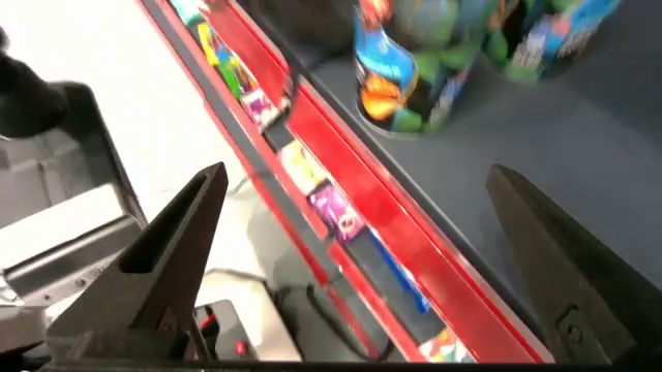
Please give distance of the rail @ (352, 155) from the surface at (394, 55).
Just about 8.4 cm.
Would you say the surface at (568, 163) is behind the surface at (359, 240), depth-wise, from the camera's view? Return a boolean.
False
The rail @ (352, 155): more than 15 cm from the lens or not? Return a boolean.
True
Q: distance between the surface at (568, 163) and the surface at (359, 240)?
The distance is about 42.7 cm.
Report the depth value at the surface at (148, 65).
I'd estimate 149.1 cm.
Can you estimate how far the surface at (148, 65) is from the surface at (473, 214)?
Approximately 165.7 cm.
